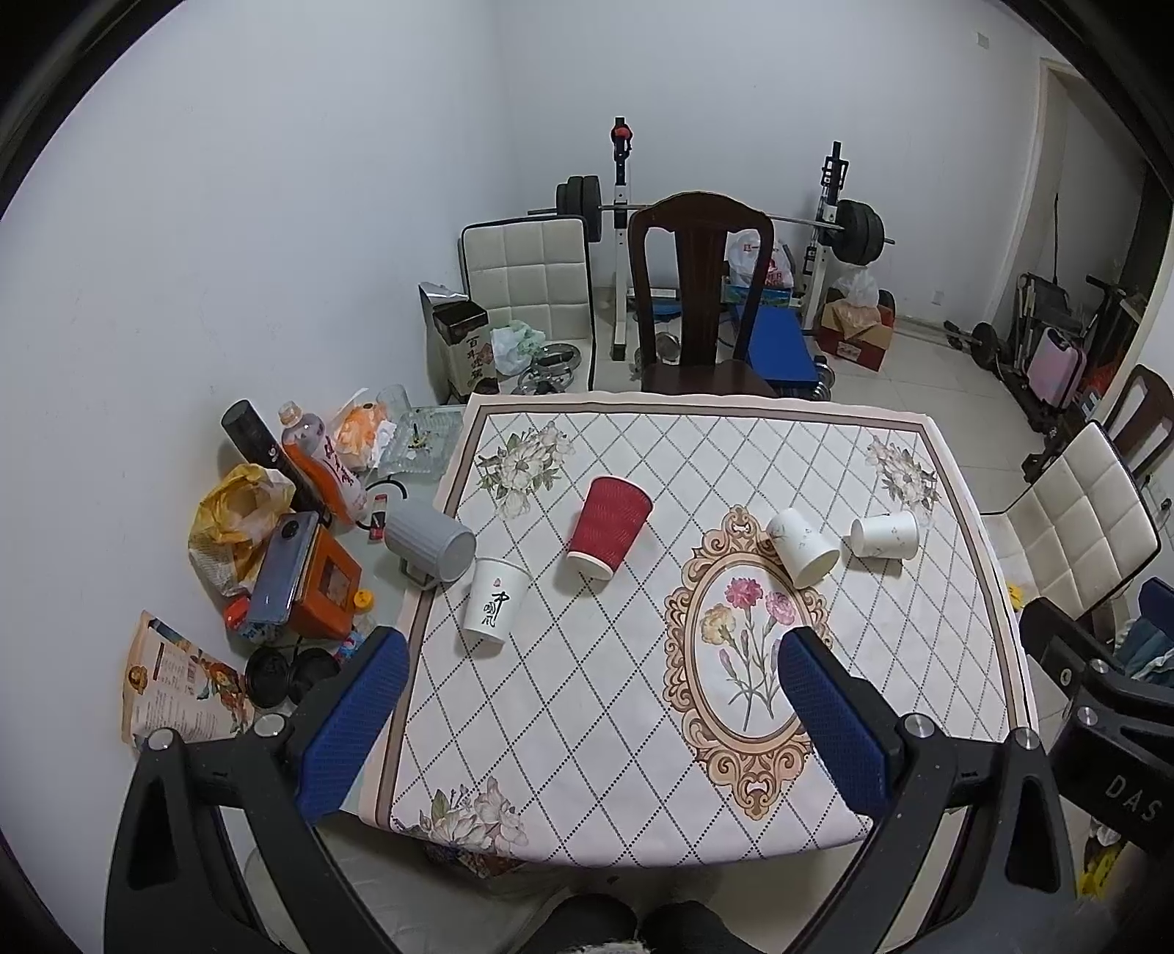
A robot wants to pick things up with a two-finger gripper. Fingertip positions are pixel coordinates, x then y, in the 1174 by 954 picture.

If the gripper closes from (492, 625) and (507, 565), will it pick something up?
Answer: No

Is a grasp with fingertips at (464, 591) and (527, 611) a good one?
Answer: Yes

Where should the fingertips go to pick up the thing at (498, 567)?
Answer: [[469, 584], [527, 605]]

